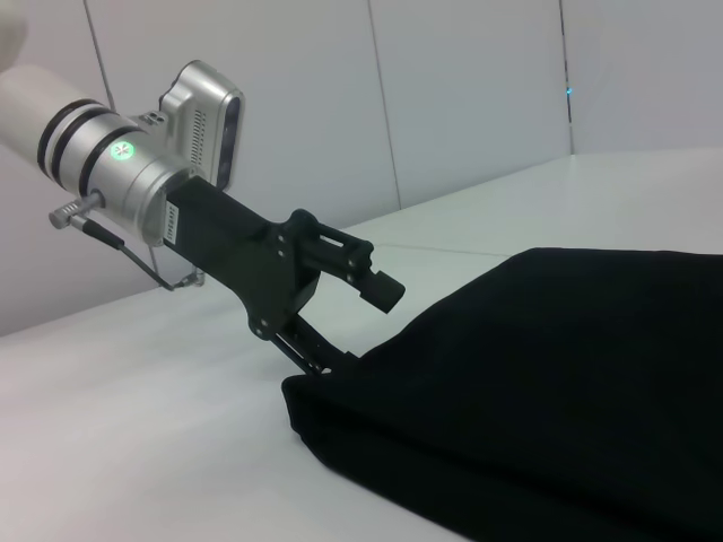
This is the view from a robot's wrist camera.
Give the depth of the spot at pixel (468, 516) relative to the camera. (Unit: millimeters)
281 mm.

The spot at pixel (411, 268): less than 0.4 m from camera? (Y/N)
N.

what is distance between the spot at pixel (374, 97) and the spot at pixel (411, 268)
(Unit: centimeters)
41.1 cm.

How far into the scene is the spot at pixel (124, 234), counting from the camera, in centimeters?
83.2 cm.

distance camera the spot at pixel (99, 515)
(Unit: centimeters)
33.8 cm.

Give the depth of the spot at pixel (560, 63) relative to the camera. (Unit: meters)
1.205 m.

